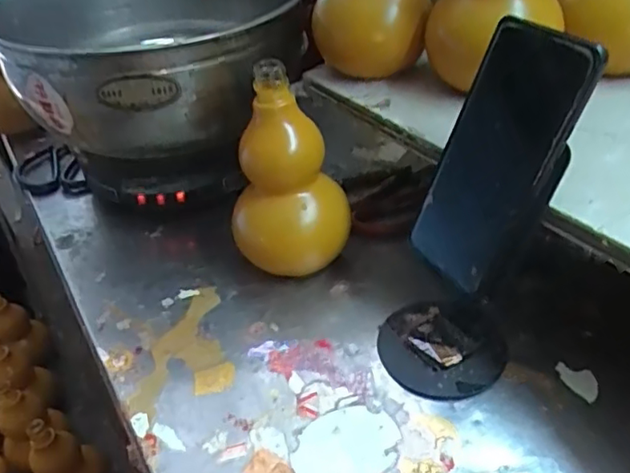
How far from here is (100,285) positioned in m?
0.540

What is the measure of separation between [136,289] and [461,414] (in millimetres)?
287

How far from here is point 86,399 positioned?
102.7 centimetres

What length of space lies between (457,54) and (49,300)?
1105mm

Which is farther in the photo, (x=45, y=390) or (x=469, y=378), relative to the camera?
(x=45, y=390)

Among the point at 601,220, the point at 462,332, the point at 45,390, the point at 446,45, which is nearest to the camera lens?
the point at 601,220

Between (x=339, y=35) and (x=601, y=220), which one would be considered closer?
(x=601, y=220)

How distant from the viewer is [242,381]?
43.8 cm

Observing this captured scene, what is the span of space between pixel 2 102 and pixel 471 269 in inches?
22.08

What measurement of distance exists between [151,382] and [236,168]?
25.0 centimetres

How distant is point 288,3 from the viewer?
56.2cm

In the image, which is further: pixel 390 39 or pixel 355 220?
pixel 355 220

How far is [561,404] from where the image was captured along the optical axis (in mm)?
408

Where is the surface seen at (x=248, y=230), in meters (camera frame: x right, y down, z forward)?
(-0.055, -0.005, 0.502)

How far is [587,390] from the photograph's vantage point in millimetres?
410

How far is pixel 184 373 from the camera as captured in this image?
1.482ft

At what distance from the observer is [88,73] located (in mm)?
476

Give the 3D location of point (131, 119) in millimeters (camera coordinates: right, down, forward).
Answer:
(-155, -98, 513)

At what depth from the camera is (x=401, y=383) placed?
1.393 feet

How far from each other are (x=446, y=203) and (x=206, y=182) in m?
0.265

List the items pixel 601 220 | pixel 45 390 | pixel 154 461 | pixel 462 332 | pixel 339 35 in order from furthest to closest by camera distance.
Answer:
1. pixel 45 390
2. pixel 339 35
3. pixel 462 332
4. pixel 154 461
5. pixel 601 220

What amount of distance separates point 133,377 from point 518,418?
0.273m

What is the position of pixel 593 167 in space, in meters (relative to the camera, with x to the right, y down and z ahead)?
(0.177, -0.044, 0.387)
